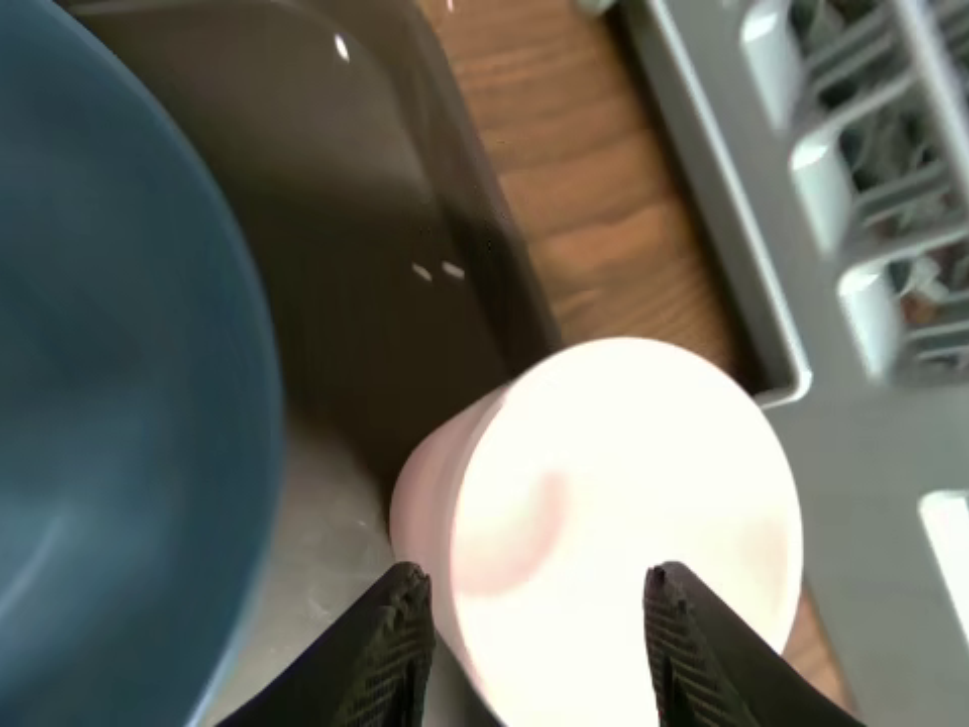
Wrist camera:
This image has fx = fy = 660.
lateral offset of the pink cup from the gripper fingers (cm)?
Answer: right: 1.3
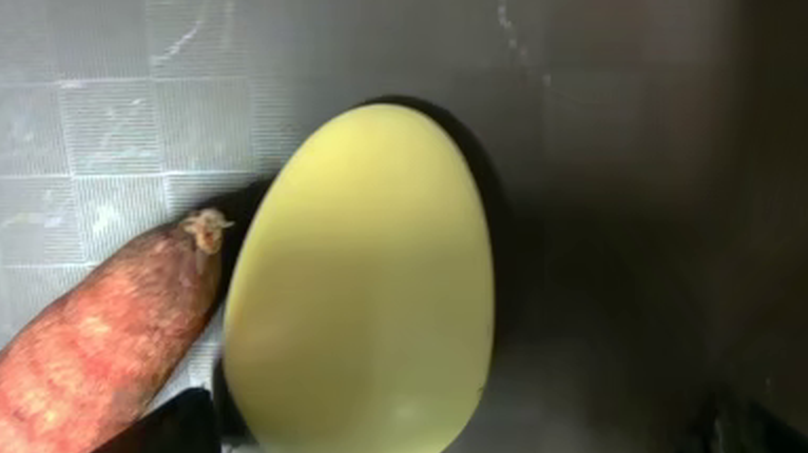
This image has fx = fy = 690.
lateral offset of the carrot from the gripper fingers (cm)?
Answer: left: 4.4
